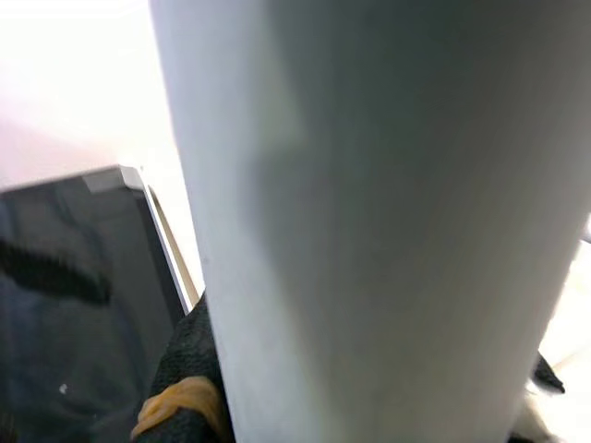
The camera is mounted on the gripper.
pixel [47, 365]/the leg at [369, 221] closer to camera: The leg at [369, 221].
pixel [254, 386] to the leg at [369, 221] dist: 3.7 cm.
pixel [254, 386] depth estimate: 6.4 cm.
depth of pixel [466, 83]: 4.0 cm.
